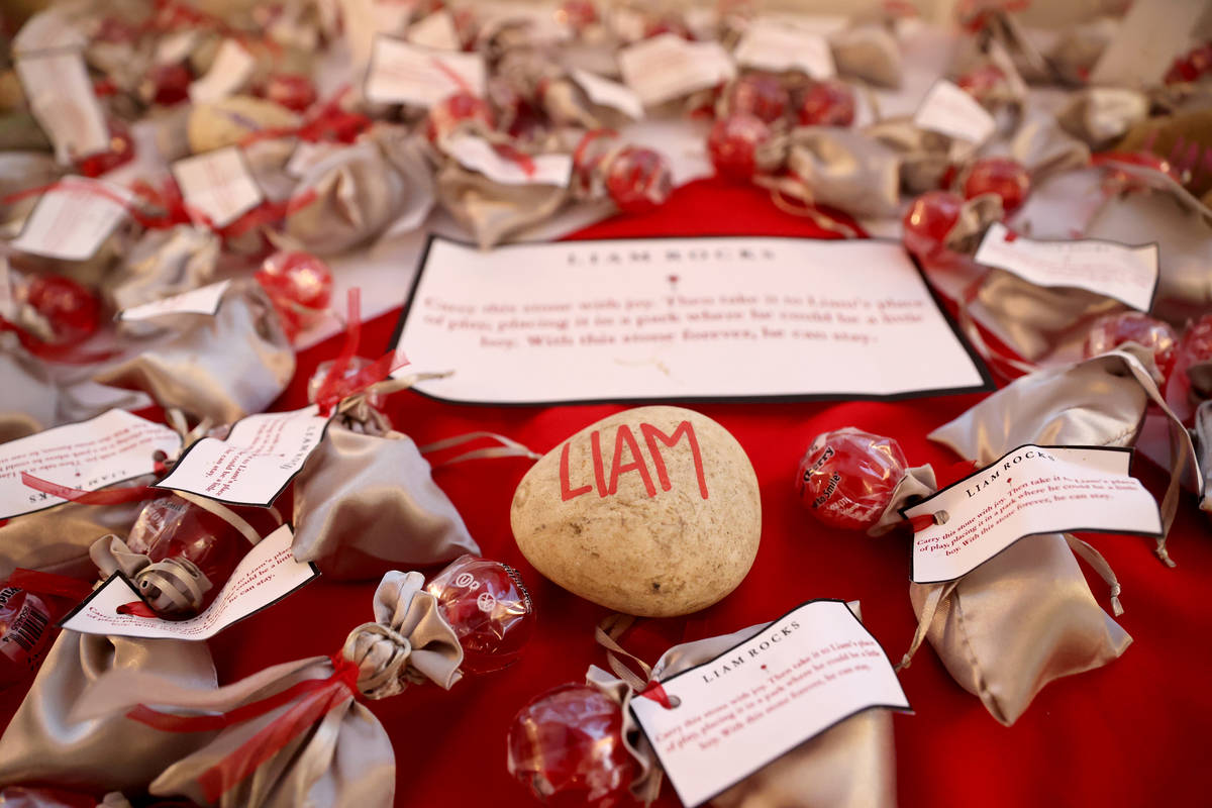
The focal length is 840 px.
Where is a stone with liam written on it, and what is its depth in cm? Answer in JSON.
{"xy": [642, 511], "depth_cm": 21.5}
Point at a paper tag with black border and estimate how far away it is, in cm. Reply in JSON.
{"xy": [680, 325], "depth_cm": 30.9}
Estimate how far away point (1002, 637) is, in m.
0.209
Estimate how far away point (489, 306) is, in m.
0.322
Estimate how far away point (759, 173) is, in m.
0.390
